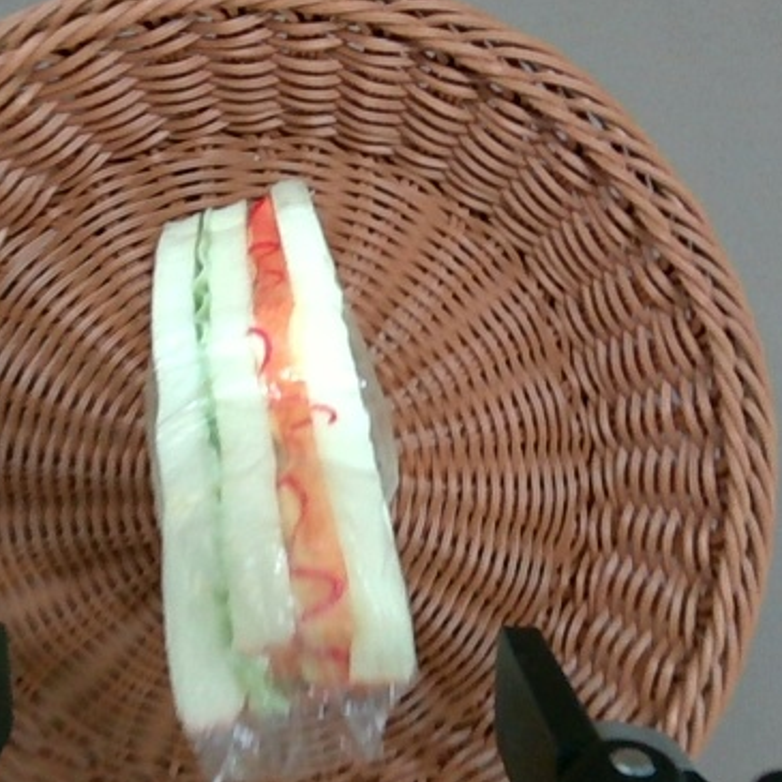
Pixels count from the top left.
displacement to the sandwich at [273, 472], fingertip origin, gripper axes 0.2 cm to the right; 2.9 cm up; 2.0 cm forward.
